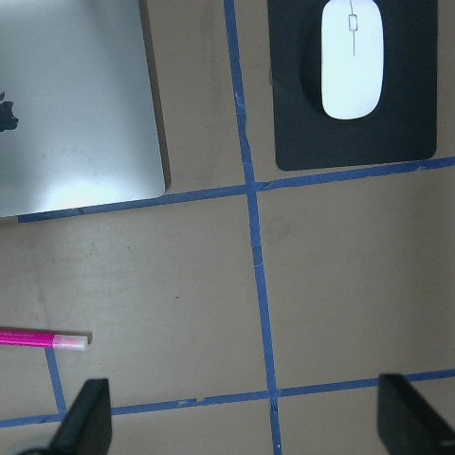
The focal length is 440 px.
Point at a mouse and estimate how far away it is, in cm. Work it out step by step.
Position in the image: (351, 57)
Edges: (321, 59), (383, 59)
Apparent size = 383 - 321 = 62 px
Physical size ~ 5.9 cm
Depth = focal length * physical size / apparent size = 440 * 5.9 / 62 = 41.9 cm
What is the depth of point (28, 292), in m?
0.49
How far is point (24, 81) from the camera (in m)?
0.44
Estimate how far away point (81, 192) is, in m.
0.46
